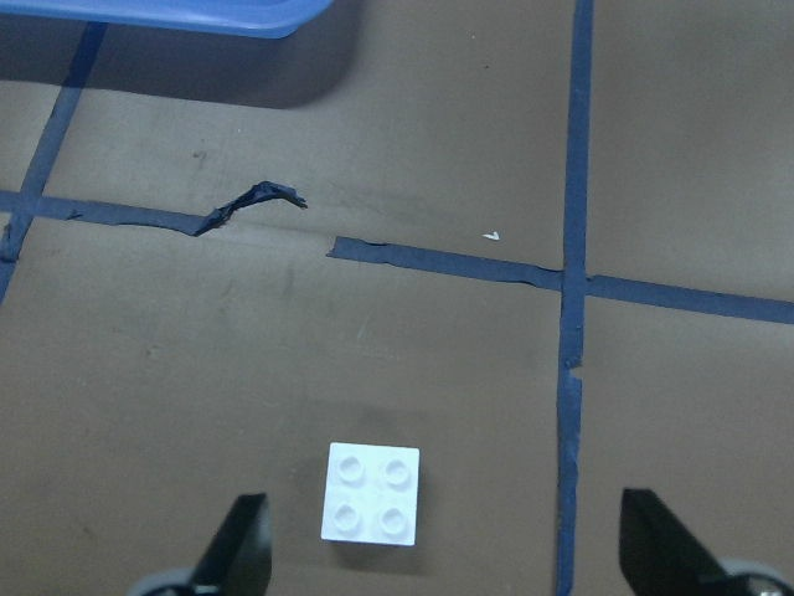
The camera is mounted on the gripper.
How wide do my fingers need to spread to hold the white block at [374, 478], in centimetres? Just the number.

3.1

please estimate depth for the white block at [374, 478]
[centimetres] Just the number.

20.1

